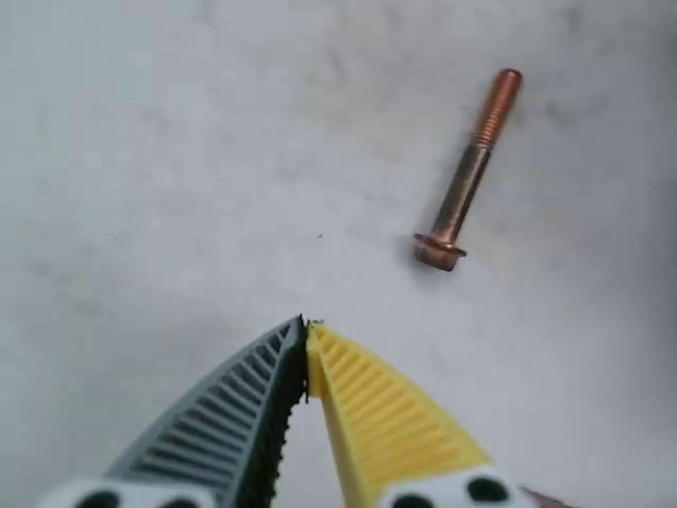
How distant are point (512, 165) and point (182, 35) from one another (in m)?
0.15

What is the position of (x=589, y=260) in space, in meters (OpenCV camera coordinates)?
(0.094, 0.002, 0.181)

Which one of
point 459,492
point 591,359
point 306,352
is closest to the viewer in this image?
point 459,492

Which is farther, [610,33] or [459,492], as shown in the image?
[610,33]

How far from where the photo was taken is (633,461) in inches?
7.03

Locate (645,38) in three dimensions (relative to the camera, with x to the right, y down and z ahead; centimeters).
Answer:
(11.5, -8.2, 18.0)

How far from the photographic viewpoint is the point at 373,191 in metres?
0.20

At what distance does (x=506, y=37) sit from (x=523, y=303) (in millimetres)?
104

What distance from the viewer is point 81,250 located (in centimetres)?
21.9

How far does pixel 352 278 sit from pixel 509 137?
0.08 metres

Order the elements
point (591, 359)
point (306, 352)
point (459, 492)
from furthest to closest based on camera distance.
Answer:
1. point (591, 359)
2. point (306, 352)
3. point (459, 492)

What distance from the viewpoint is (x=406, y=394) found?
3.92 inches

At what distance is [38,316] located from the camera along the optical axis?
0.729ft

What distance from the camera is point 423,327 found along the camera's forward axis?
0.19m

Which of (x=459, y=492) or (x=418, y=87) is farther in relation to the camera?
(x=418, y=87)

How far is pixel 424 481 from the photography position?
3.04 inches

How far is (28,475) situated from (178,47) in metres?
0.21

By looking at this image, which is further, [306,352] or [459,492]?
[306,352]

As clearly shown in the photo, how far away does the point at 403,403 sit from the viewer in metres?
0.10

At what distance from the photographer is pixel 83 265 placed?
0.22 meters

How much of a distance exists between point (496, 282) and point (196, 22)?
170 millimetres

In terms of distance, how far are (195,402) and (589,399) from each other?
0.15 meters

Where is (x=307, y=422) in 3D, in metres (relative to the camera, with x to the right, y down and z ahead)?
(-0.014, 0.069, 0.200)
